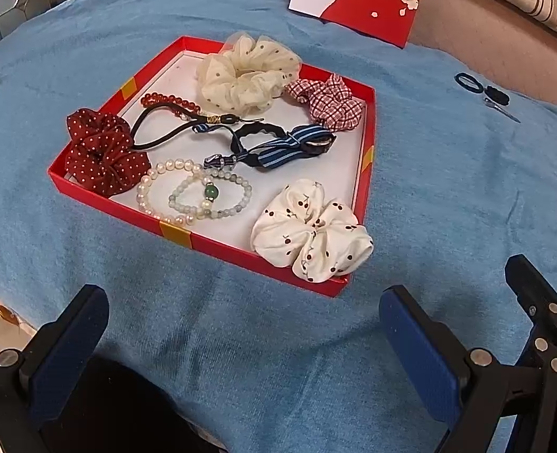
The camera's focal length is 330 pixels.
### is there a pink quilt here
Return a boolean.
false

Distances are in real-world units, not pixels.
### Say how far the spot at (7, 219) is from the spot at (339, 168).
32.4 cm

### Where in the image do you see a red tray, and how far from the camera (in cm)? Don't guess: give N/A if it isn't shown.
(367, 157), 29.8 cm

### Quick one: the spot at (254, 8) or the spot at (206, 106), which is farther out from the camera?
the spot at (254, 8)

